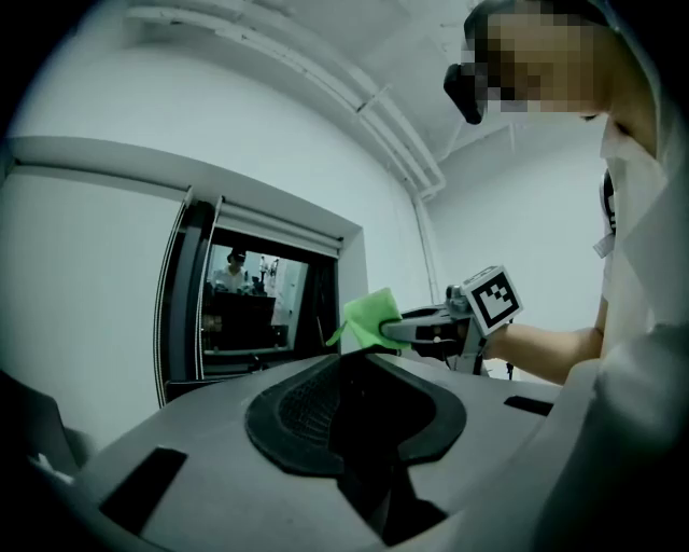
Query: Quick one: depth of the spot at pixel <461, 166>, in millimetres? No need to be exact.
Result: 1773 millimeters
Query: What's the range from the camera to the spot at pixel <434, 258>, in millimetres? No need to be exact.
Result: 1696 millimeters
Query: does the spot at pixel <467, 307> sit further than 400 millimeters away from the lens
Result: no
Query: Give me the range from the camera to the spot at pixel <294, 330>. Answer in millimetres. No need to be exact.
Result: 1168 millimeters
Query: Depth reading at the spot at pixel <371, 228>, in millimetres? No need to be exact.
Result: 1022 millimeters
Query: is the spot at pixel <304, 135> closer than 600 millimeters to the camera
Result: no
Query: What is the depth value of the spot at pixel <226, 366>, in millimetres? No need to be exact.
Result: 739 millimeters
